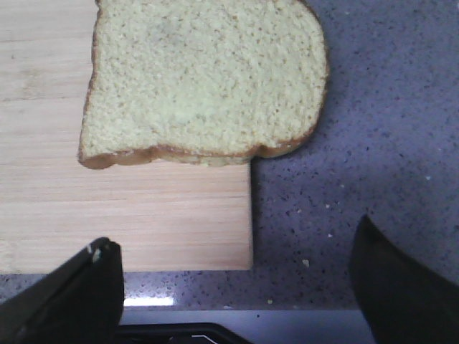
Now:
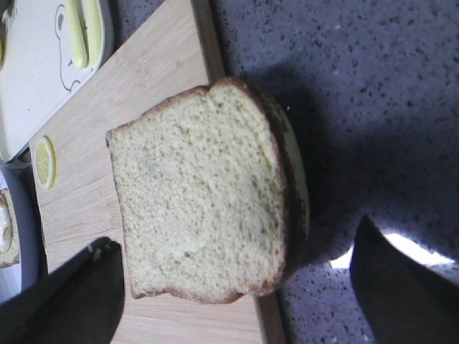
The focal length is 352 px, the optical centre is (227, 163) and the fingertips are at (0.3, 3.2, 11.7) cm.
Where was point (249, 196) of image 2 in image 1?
[293, 76]
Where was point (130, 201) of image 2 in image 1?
[117, 60]
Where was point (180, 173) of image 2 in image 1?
[215, 46]
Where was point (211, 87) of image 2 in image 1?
out of view
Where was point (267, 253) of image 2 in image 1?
[300, 117]
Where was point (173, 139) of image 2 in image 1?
[215, 19]
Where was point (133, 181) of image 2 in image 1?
[130, 43]
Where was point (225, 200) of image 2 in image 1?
[267, 75]
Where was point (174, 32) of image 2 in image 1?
out of view
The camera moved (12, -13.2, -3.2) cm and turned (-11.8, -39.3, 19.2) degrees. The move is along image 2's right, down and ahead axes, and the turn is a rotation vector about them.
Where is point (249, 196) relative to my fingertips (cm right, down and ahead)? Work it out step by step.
Same point in image 1: (293, 76)
Lens distortion: small
Corrected for the turn = (293, 76) rotated by (11.8, 39.3, -19.2) degrees = (586, -161)
Shift in y = -161 - 196 = -357 px
Pixels from centre = -161 - 163 = -324 px
Depth = (focal length · move down - pixels from centre · move ahead) / shift = (352 · (-13.2) - (-324) · (-3.2)) / (-357) = (-4646.4 - 1036.8) / (-357) = -5683.2 / (-357) = 15.9 cm
Right of the camera = (x - centre x) · depth / focal length = (249 - 227) · 15.9 / 352 = 1.0 cm
Down from the camera = (y - centre y) · depth / focal length = (196 - 163) · 15.9 / 352 = 1.5 cm
Offset = (right, down, depth) - fingertips = (1.0, 1.5, 15.9) - (0.3, 3.2, 11.7) = (0.7, -1.7, 4.2) cm
Would the fingertips close on that exact spot? no
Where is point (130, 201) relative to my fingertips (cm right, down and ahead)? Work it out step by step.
Same point in image 1: (117, 60)
Lens distortion: small
Corrected for the turn = (117, 60) rotated by (11.8, 39.3, -19.2) degrees = (321, -22)
Shift in y = -22 - 201 = -223 px
Pixels from centre = -22 - 163 = -185 px
Depth = (focal length · move down - pixels from centre · move ahead) / shift = (352 · (-13.2) - (-185) · (-3.2)) / (-223) = (-4646.4 - 592) / (-223) = -5238.4 / (-223) = 23.5 cm
Right of the camera = (x - centre x) · depth / focal length = (130 - 227) · 23.5 / 352 = -6.5 cm
Down from the camera = (y - centre y) · depth / focal length = (201 - 163) · 23.5 / 352 = 2.5 cm
Offset = (right, down, depth) - fingertips = (-6.5, 2.5, 23.5) - (0.3, 3.2, 11.7) = (-6.8, -0.7, 11.8) cm
Would the fingertips close on that exact spot? no
